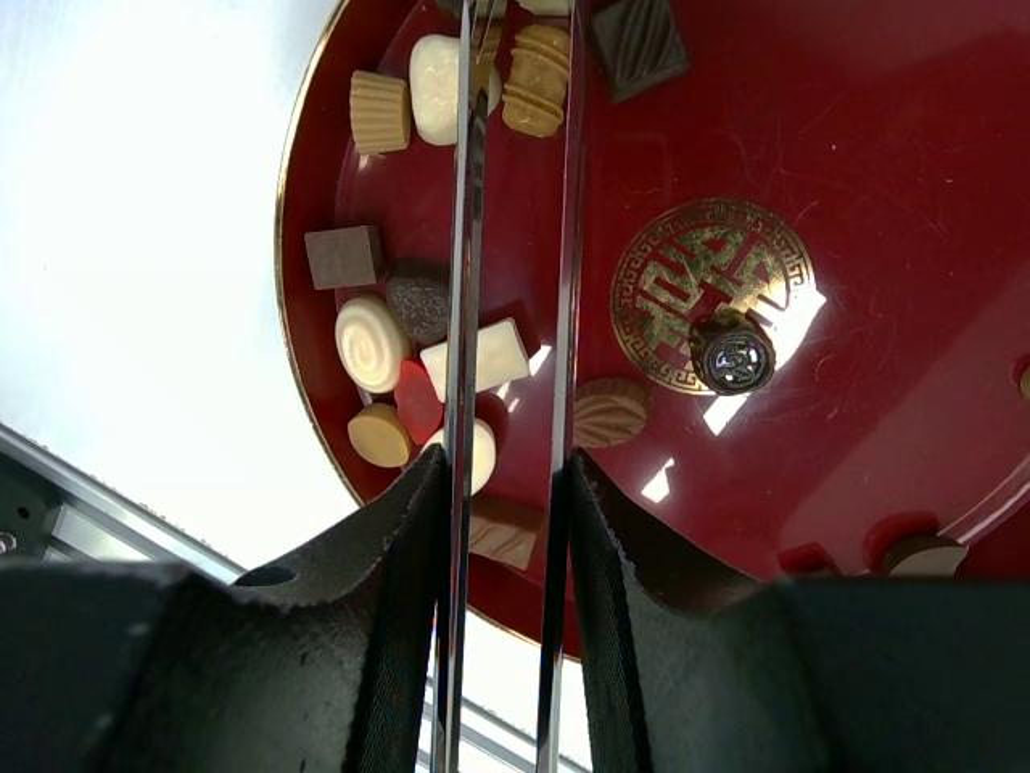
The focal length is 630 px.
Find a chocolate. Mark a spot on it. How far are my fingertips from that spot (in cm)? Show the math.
Where the fingertips would meet: at (505, 462), depth ≈ 14.9 cm
Chocolate: at (634, 36), depth ≈ 18.6 cm
Forward = object depth - fingertip depth = 18.6 - 14.9 = 3.7 cm
Right of the fingertips ≈ 3.8 cm
Down from the fingertips ≈ -12.2 cm
Straight-line distance = √(forward² + right² + down²) = √(3.7² + 3.8² + (-12.2)²) = 13.3 cm
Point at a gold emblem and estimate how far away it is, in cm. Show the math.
Position in the image: (713, 253)
Edge pixels: (616, 336), (805, 250)
Span in the image = √((805 - 616)² + (336 - 250)²) = 208 px
Actual span ≈ 7.0 cm
Distance from the camera = focal length · actual span / span in the image = 630 · 7.0 / 208 = 21.2 cm
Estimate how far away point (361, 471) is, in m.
0.25
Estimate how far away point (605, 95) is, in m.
0.20
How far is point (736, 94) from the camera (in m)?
0.20
